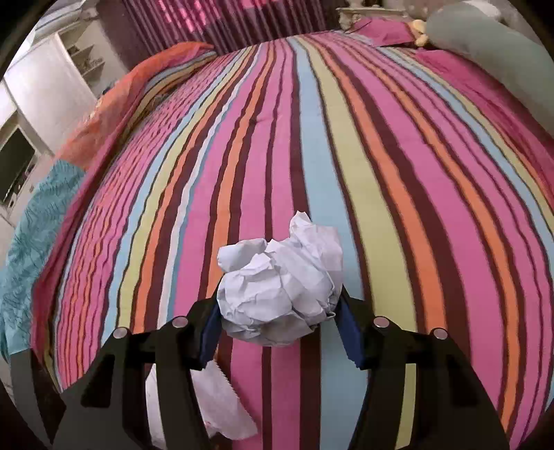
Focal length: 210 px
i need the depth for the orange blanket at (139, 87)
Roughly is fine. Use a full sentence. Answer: The camera is separated from the orange blanket at (139, 87) by 49 centimeters.
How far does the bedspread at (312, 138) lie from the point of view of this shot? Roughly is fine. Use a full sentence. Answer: From the lens, the bedspread at (312, 138) is about 24 centimeters away.
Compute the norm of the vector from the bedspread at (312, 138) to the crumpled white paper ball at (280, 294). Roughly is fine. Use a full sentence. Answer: The crumpled white paper ball at (280, 294) lies at a distance from the bedspread at (312, 138) of about 21 centimeters.
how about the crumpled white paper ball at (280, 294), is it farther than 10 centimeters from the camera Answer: no
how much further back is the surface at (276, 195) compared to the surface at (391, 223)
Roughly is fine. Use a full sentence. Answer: In this image, the surface at (276, 195) is behind the surface at (391, 223) by roughly 5 centimeters.
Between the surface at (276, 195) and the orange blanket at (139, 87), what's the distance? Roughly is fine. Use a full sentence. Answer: The surface at (276, 195) and the orange blanket at (139, 87) are 73 centimeters apart.
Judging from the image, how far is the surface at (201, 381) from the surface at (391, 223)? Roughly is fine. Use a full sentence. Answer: The surface at (391, 223) lies at a distance from the surface at (201, 381) of about 20 centimeters.
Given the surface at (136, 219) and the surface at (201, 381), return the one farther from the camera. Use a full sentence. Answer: When the surface at (136, 219) and the surface at (201, 381) are compared by camera distance, the farther is the surface at (136, 219).
